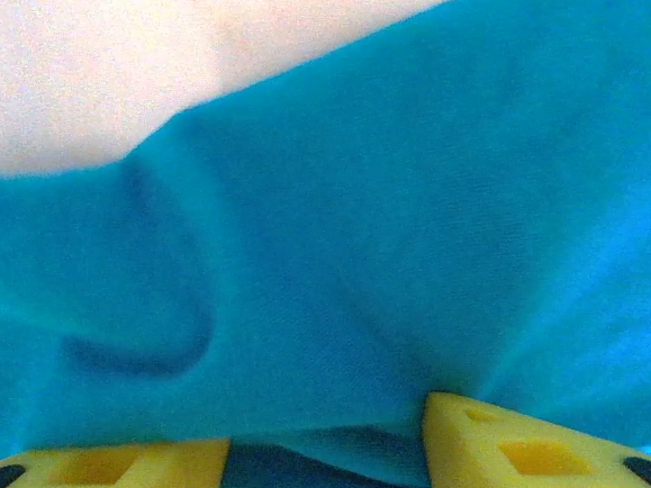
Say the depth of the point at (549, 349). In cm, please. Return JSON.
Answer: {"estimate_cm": 8.9}
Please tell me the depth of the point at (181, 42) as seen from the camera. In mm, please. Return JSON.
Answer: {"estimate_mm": 65}
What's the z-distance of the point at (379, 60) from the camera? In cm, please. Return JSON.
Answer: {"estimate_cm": 6.9}
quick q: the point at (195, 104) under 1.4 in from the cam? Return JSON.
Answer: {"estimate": false}
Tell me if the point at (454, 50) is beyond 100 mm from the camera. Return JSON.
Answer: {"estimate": false}
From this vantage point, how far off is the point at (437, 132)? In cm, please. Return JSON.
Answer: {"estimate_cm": 7.3}
